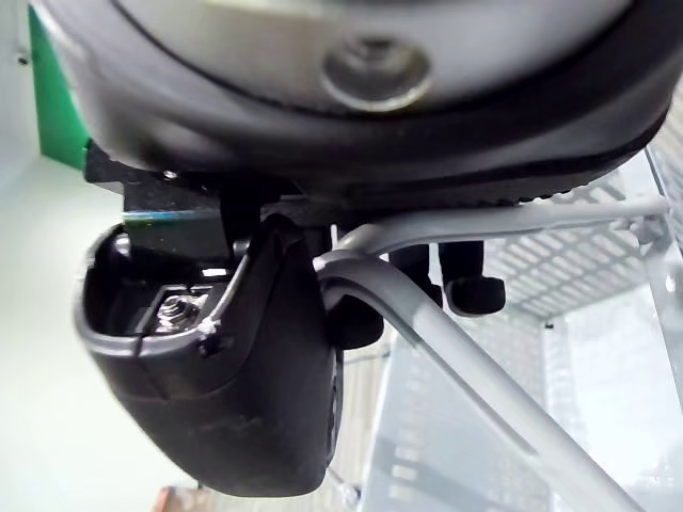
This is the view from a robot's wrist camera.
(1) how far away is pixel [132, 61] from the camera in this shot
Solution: About 4.2 cm.
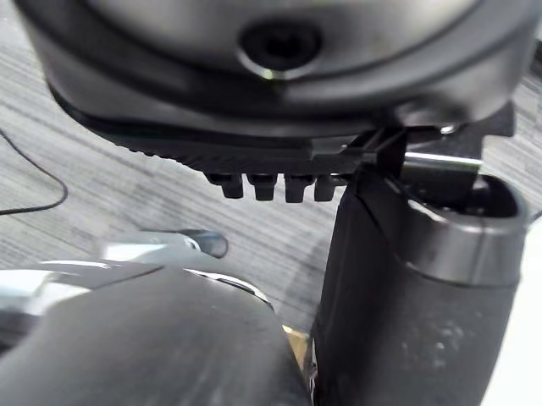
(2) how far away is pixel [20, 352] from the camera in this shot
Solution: About 7.6 cm.
